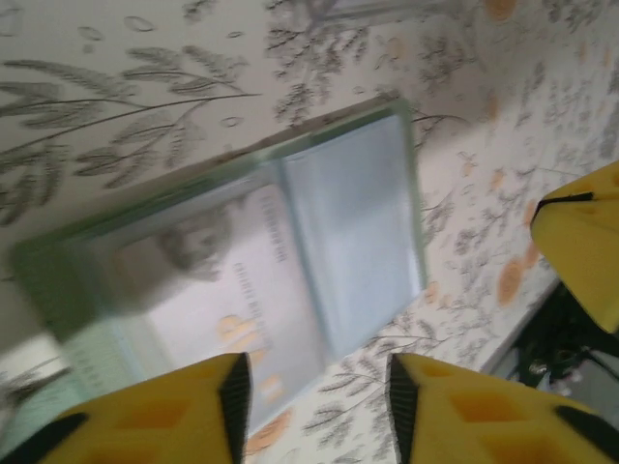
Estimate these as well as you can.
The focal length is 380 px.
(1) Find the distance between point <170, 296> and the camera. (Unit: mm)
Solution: Close to 118 mm.
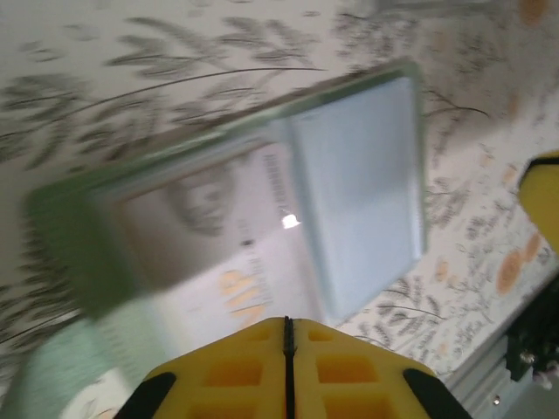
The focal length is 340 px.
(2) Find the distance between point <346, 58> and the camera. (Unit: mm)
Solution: Close to 136 mm.
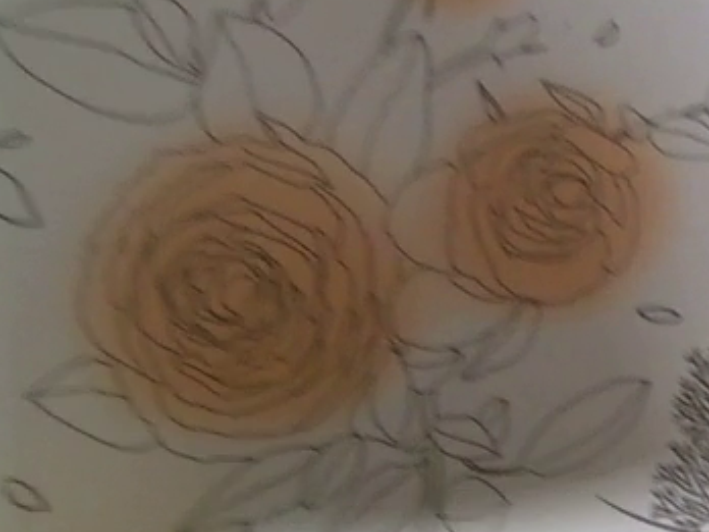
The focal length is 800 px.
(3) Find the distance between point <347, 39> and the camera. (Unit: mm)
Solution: Close to 105 mm.
